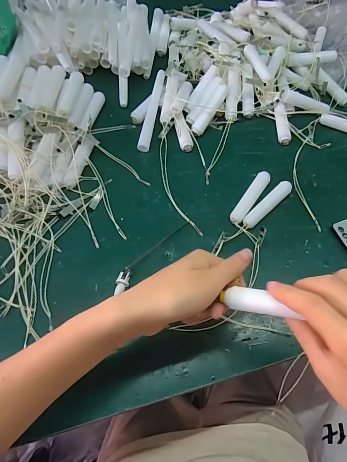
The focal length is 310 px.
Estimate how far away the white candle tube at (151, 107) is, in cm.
47.7
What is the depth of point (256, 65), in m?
0.494
